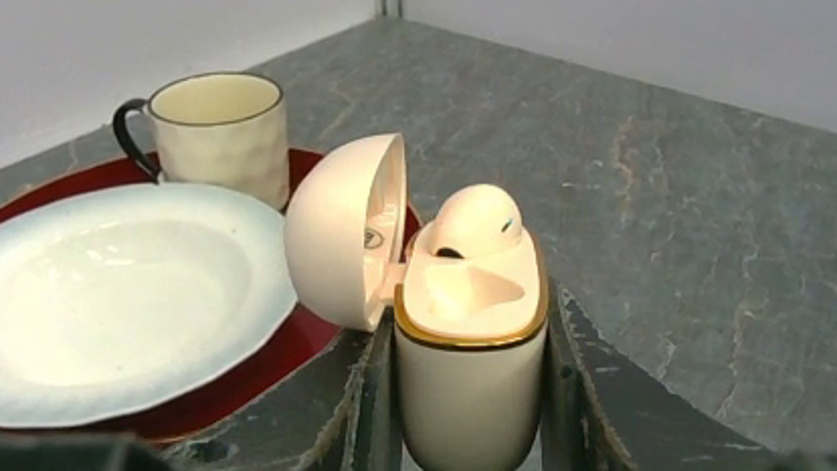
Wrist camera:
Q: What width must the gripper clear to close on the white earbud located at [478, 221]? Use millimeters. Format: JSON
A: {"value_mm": 14}
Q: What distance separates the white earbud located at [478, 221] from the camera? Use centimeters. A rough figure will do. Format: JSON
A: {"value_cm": 13}
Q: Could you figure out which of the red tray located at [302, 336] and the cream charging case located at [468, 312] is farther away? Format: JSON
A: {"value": "red tray"}
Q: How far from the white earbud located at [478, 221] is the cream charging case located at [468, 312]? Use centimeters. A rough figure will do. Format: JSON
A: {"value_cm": 2}
